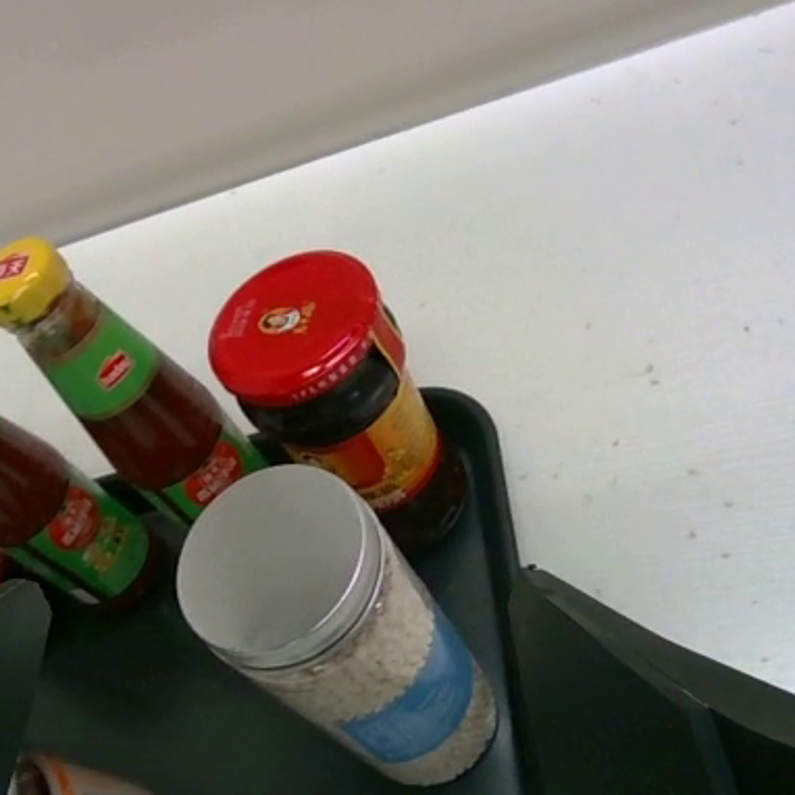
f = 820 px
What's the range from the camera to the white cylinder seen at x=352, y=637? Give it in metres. Roughly 0.214 m.
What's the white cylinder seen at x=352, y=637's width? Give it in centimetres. Best guess: 5.3 cm.
